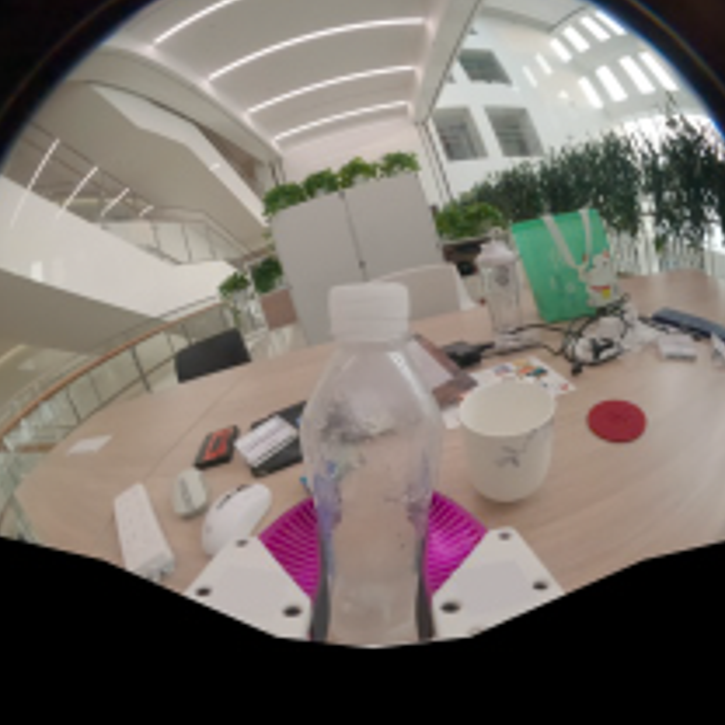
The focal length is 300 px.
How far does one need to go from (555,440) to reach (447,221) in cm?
294.0

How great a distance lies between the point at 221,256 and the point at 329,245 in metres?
3.729

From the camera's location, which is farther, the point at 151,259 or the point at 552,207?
the point at 151,259

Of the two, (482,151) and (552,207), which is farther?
(482,151)

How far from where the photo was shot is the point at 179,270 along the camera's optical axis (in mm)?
3857

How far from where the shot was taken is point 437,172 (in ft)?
17.077

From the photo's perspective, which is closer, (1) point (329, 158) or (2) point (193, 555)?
(2) point (193, 555)

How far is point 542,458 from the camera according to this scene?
0.716 feet

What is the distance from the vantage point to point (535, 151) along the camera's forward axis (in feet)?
13.977

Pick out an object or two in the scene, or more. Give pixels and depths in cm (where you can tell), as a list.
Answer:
- bottle (367, 454): 9.0 cm
- cup (510, 437): 20.7 cm
- table (646, 507)

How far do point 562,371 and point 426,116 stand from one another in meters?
6.553

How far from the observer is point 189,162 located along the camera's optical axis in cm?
330.0

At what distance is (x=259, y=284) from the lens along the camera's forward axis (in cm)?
310.8

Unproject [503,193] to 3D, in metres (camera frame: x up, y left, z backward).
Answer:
(2.496, -2.026, -3.590)

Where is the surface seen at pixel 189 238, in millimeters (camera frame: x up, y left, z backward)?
(2163, 3016, -4346)

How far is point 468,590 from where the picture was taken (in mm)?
62

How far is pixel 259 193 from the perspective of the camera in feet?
19.353

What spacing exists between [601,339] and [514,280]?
0.747ft
